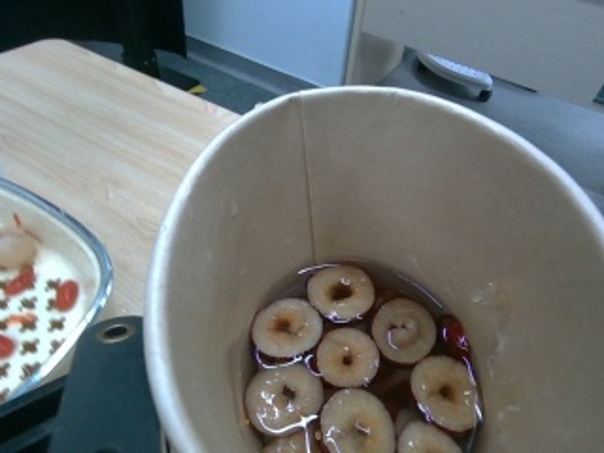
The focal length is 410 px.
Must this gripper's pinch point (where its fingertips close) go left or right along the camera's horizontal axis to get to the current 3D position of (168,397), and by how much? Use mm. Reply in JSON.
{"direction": "left", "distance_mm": 32}

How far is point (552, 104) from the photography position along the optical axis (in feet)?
5.961

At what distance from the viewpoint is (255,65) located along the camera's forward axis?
1.712 m

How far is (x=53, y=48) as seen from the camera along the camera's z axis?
0.568m

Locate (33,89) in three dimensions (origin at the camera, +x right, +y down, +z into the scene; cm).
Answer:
(-31.5, -16.1, 49.5)

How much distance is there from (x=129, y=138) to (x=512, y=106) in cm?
180.4

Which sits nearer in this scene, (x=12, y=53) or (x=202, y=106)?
(x=202, y=106)

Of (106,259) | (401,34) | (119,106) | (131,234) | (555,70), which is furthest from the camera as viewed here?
(401,34)

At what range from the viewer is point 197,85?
5.500 feet

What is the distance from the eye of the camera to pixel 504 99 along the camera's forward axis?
1820 millimetres

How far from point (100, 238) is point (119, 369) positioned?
1.046ft

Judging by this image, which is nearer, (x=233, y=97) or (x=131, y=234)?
(x=131, y=234)

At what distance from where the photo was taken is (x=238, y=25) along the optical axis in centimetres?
164.9

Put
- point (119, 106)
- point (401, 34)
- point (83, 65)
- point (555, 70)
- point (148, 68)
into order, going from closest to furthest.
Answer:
point (119, 106) → point (83, 65) → point (555, 70) → point (401, 34) → point (148, 68)

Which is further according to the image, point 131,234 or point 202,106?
point 202,106

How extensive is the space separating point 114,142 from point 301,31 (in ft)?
4.166

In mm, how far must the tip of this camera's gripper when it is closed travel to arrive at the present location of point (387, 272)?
23

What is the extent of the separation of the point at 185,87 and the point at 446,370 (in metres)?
1.741

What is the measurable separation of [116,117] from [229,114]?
4.91 inches

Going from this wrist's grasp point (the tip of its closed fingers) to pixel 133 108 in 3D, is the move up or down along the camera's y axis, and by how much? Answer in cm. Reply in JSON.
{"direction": "up", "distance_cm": 14.6}

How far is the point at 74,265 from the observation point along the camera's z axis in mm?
194

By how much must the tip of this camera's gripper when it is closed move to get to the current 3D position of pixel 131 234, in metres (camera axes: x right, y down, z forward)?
(-0.159, -0.001, 0.242)

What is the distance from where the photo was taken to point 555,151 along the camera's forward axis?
1.564m

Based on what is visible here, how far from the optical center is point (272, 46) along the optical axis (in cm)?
162.4

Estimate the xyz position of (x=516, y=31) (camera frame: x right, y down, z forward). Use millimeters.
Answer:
(622, -567, 1152)

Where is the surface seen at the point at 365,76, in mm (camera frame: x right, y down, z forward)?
(259, -610, 1654)

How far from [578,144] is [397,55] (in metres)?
0.874
